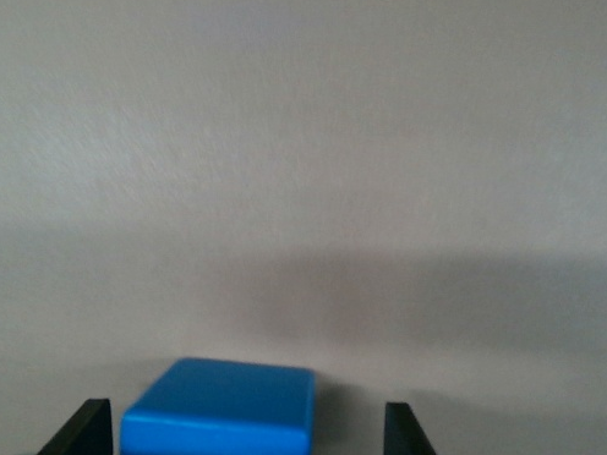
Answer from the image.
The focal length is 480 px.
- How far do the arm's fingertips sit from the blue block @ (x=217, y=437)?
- 45 millimeters
